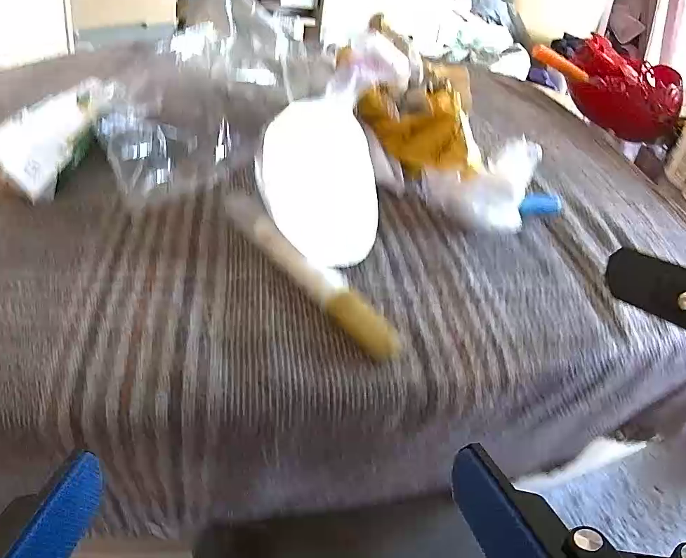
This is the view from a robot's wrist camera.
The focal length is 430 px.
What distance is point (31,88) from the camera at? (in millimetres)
325
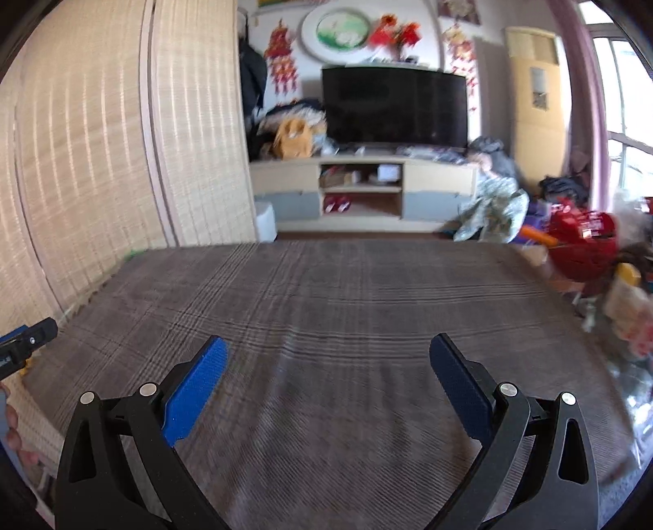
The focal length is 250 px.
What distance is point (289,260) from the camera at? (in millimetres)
470
